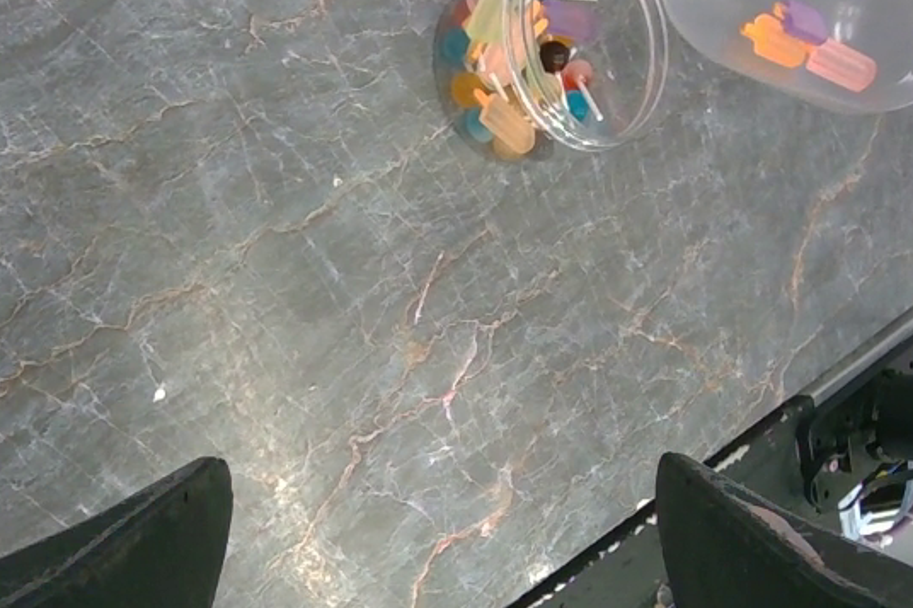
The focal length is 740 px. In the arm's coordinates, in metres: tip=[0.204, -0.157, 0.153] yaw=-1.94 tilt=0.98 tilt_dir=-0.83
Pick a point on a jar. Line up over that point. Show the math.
Jar: at (566, 77)
Going straight down, the gripper lands at: (223, 416)
Error right in the image ≈ 0.158 m
Error up in the image ≈ 0.151 m
Image right, in the arm's axes = (cos(yaw), sin(yaw)) = (cos(-1.94), sin(-1.94)) = (-0.361, -0.933)
Image up, in the arm's axes = (-sin(yaw), cos(yaw)) = (0.933, -0.361)
Move = error right * image right + error up * image up = 0.158 * (-0.361, -0.933) + 0.151 * (0.933, -0.361) = (0.084, -0.202) m
Target = tip + move = (0.204, -0.157) + (0.084, -0.202) = (0.288, -0.359) m
Length of the move = sqrt(0.084^2 + (-0.202)^2) = 0.219 m
Lined up before the move (within 0.02 m)? 0.219 >= 0.02, so no
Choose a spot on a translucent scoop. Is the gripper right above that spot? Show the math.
Translucent scoop: at (855, 36)
Going straight down, the gripper lands at: (223, 416)
Error right in the image ≈ 0.200 m
Error up in the image ≈ 0.141 m
Image right, in the arm's axes = (cos(yaw), sin(yaw)) = (cos(-1.94), sin(-1.94)) = (-0.361, -0.933)
Image up, in the arm's axes = (-sin(yaw), cos(yaw)) = (0.933, -0.361)
Move = error right * image right + error up * image up = 0.200 * (-0.361, -0.933) + 0.141 * (0.933, -0.361) = (0.059, -0.238) m
Target = tip + move = (0.204, -0.157) + (0.059, -0.238) = (0.263, -0.395) m
Length of the move = sqrt(0.059^2 + (-0.238)^2) = 0.245 m
Lined up (within 0.02 m)? 0.245 >= 0.02, so no
